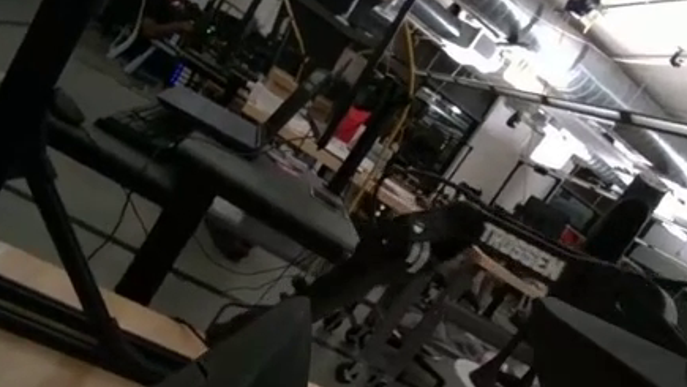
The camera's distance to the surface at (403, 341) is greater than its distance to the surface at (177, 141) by 1.71 m.
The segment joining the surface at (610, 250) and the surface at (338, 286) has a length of 1.50 m.
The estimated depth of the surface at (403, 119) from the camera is 1.43 m.
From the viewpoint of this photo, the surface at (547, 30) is 4.82 m away.
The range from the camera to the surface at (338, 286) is 0.63 m.
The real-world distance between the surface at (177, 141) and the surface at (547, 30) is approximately 4.56 m.
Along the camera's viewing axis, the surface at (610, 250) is 1.78 m out.
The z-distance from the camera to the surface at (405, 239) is 0.56 m.
